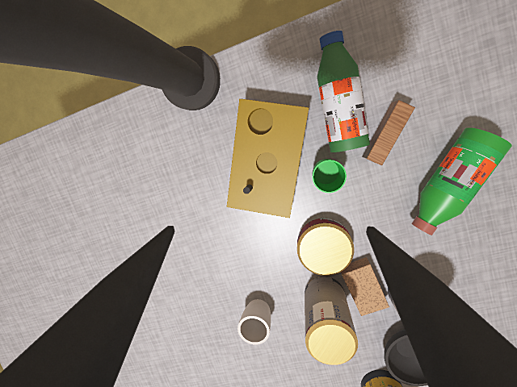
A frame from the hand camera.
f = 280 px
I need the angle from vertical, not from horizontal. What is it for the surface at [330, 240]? 90 degrees.
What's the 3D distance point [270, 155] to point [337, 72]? 0.14 m.
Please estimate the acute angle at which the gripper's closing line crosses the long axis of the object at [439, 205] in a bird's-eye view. 62 degrees.
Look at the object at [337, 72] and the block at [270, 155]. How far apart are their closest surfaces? 0.02 m.
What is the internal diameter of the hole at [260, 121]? 0.04 m.
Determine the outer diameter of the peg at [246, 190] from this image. 0.01 m.
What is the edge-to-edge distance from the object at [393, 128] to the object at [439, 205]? 0.07 m.
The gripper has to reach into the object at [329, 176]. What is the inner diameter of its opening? 0.04 m.
